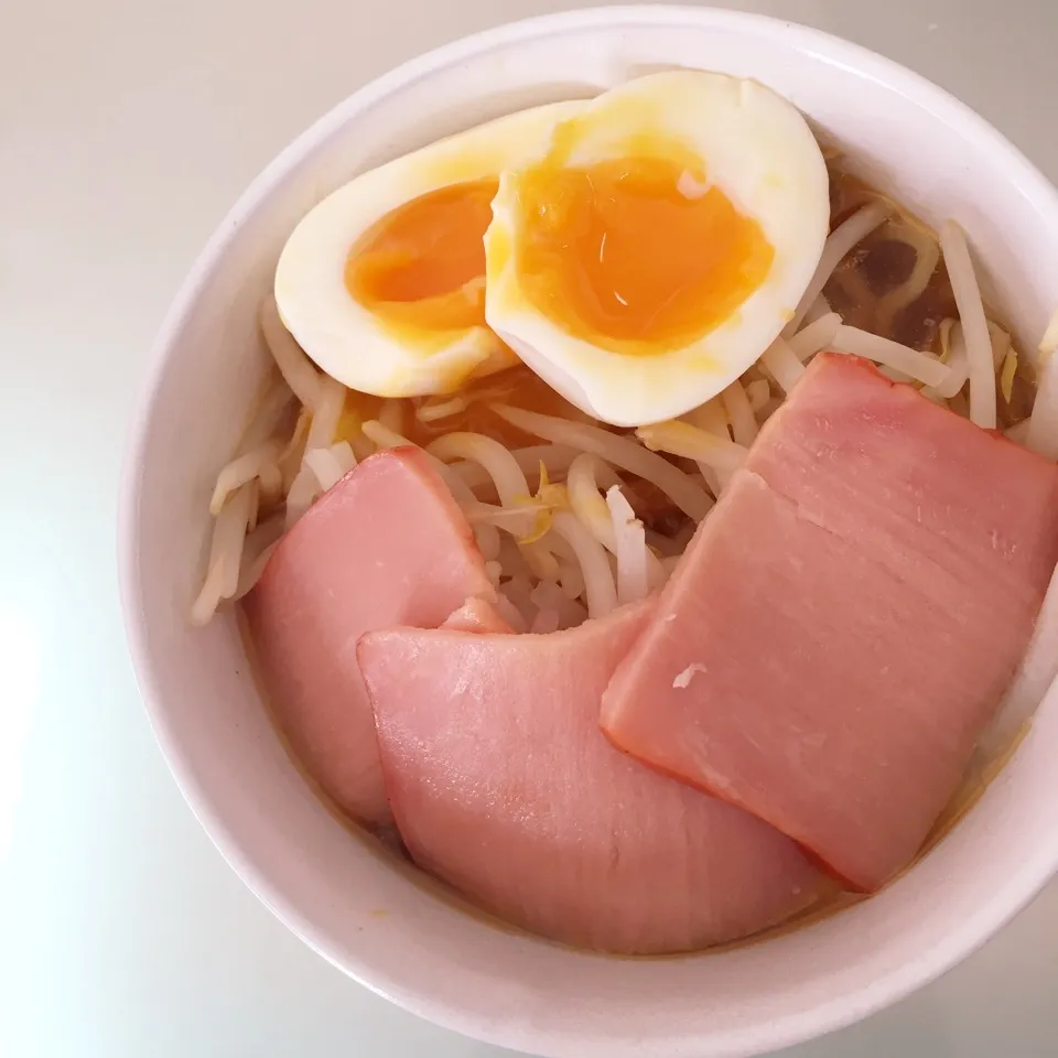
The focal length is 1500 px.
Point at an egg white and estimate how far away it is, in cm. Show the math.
Pixel: (749, 180)
Edges: (568, 398), (776, 97)
Apparent size = sqrt((776 - 568)^2 + (398 - 97)^2) = 366 px
Real size ≈ 5.5 cm
Distance = focal length * real size / apparent size = 1500 * 5.5 / 366 = 22.5 cm
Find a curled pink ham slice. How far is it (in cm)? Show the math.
Pixel: (561, 797)
Edges: (359, 655), (756, 929)
Apparent size = sqrt((756 - 359)^2 + (929 - 655)^2) = 482 px
Real size ≈ 6.9 cm
Distance = focal length * real size / apparent size = 1500 * 6.9 / 482 = 21.5 cm
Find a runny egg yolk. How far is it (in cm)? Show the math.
Pixel: (635, 252)
Edges: (518, 230), (765, 277)
Apparent size = sqrt((765 - 518)^2 + (277 - 230)^2) = 251 px
Real size ≈ 3.9 cm
Distance = focal length * real size / apparent size = 1500 * 3.9 / 251 = 23.3 cm
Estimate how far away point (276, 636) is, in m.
0.24
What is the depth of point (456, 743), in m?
0.22
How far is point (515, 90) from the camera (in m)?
0.23
